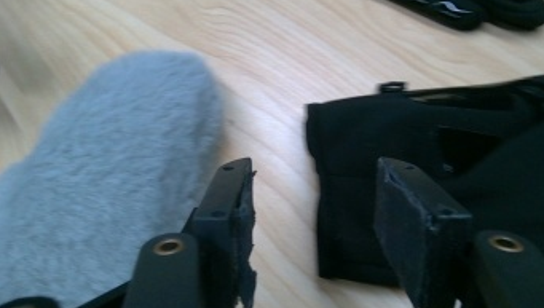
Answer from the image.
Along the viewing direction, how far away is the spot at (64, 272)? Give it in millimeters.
116 millimetres
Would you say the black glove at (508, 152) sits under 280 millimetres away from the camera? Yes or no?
yes
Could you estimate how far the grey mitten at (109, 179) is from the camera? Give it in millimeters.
131 millimetres
